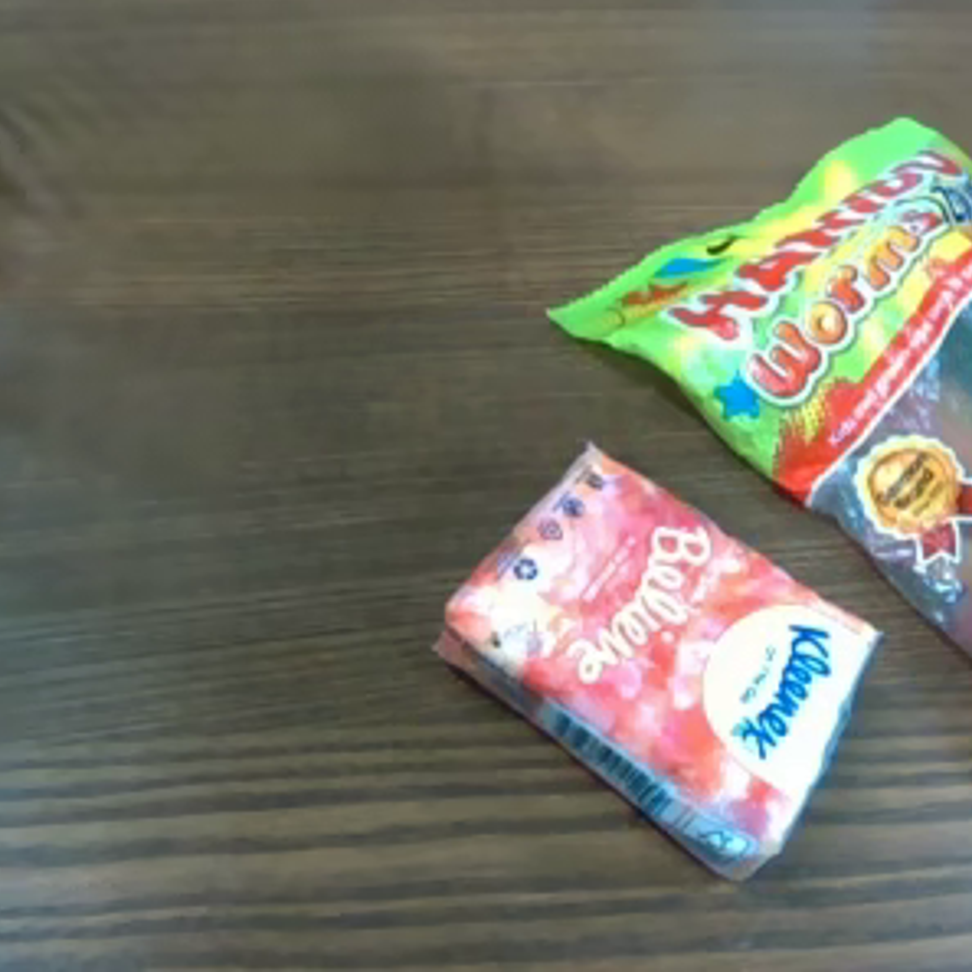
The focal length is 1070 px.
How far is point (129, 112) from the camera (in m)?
0.338
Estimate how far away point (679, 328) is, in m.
0.269
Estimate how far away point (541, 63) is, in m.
0.373
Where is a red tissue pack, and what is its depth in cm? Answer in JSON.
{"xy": [659, 652], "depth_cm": 20.3}
